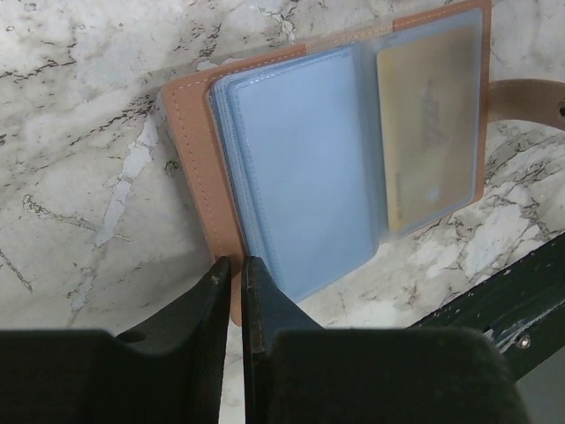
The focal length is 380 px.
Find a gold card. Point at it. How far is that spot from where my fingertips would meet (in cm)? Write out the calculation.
Where the fingertips would meet: pixel (237, 264), depth ≈ 14.9 cm
Gold card: pixel (427, 68), depth ≈ 16.5 cm
Ahead = object depth − fingertip depth = 16.5 − 14.9 = 1.6 cm
Right of the fingertips ≈ 8.1 cm
Down from the fingertips ≈ -8.3 cm
Straight-line distance = √(ahead² + right² + down²) = √(1.6² + 8.1² + (-8.3)²) = 11.7 cm
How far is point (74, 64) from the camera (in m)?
0.120
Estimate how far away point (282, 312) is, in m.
0.089
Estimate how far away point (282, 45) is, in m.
0.146
